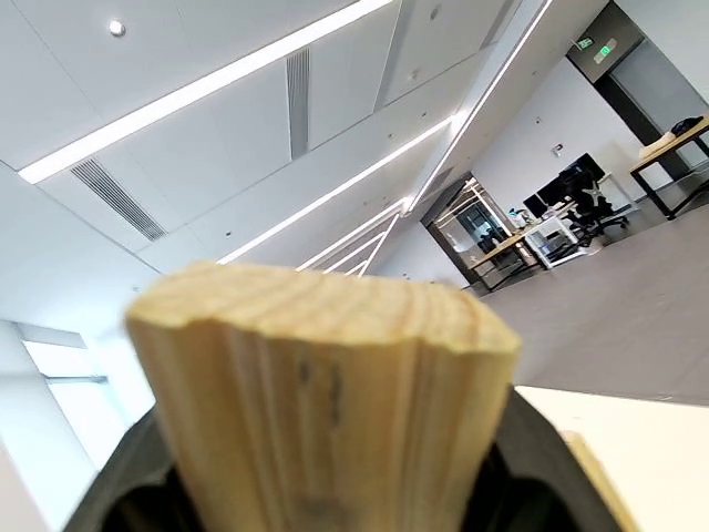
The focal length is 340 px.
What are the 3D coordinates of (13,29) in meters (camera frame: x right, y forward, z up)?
(-1.193, 1.141, 0.955)

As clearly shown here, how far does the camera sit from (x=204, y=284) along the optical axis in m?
0.058

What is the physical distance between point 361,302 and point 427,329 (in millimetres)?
13

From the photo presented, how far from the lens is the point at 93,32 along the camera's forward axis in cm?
131.9

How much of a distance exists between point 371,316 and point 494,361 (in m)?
0.021

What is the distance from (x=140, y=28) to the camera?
1.407 m

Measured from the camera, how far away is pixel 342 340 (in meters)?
0.049

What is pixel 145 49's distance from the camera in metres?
1.488

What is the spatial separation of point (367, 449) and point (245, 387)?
22 mm

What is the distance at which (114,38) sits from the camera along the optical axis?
1.382 meters

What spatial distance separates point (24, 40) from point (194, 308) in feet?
6.183

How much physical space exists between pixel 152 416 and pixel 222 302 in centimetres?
3.2

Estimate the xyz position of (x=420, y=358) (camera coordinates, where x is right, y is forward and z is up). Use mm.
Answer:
(11, 52, -10)

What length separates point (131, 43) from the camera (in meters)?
1.435

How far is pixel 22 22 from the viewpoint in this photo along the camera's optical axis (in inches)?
45.04

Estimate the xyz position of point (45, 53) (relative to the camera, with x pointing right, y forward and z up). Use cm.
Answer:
(-117.2, 127.2, 94.4)

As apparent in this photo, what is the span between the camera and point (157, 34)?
146.8cm

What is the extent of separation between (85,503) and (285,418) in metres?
0.036
